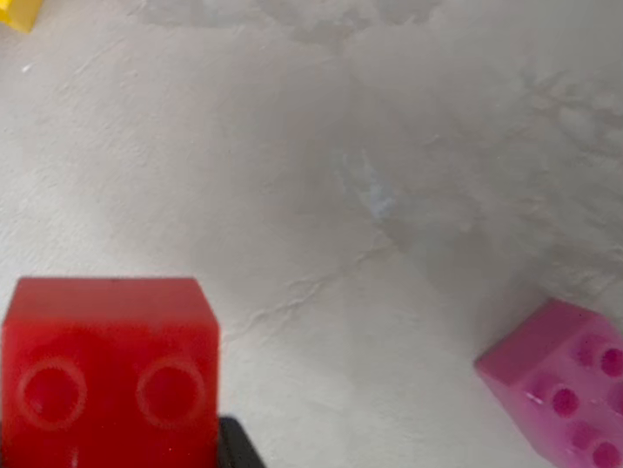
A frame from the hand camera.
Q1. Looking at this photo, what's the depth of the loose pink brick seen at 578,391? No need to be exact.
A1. 0.20m

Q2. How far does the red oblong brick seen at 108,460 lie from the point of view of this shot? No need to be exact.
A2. 0.09m

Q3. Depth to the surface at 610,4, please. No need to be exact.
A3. 0.22m

